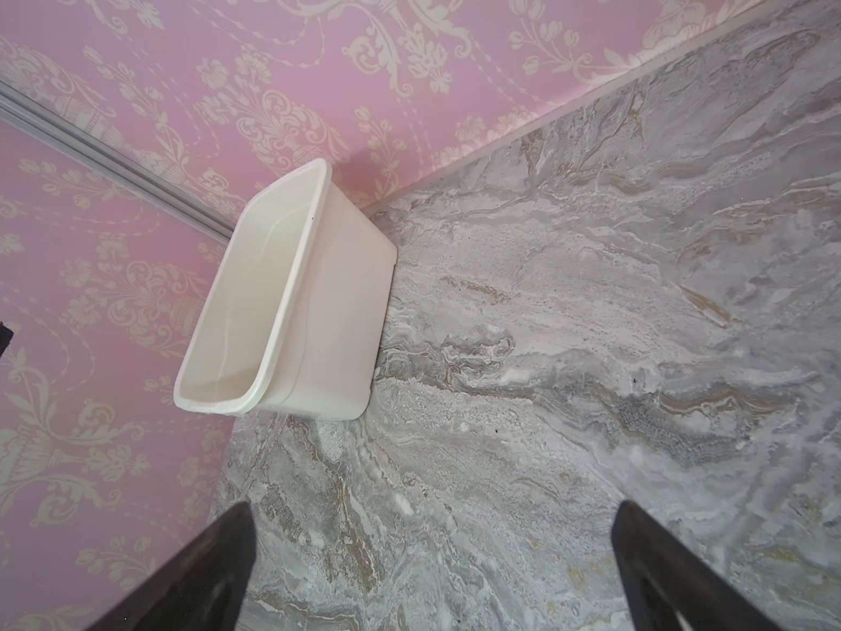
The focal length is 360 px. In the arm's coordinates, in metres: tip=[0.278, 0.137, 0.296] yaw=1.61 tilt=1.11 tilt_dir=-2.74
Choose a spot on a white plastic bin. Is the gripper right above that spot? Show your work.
White plastic bin: pixel (283, 348)
Going straight down, the gripper lands at: (635, 542)
Gap right in the picture ~ -0.285 m
Gap up in the picture ~ 0.174 m
Picture right, in the arm's axes = (cos(yaw), sin(yaw)) = (cos(1.61), sin(1.61)) = (-0.039, 0.999)
Picture up, in the arm's axes = (-sin(yaw), cos(yaw)) = (-0.999, -0.039)
Move = gap right * picture right + gap up * picture up = -0.285 * (-0.039, 0.999) + 0.174 * (-0.999, -0.039) = (-0.163, -0.292) m
New position = tip + move = (0.278, 0.137) + (-0.163, -0.292) = (0.115, -0.155) m
Distance to move = sqrt((-0.163)**2 + (-0.292)**2) = 0.334 m
Lined up (within 0.02 m)? 0.334 >= 0.02, so no
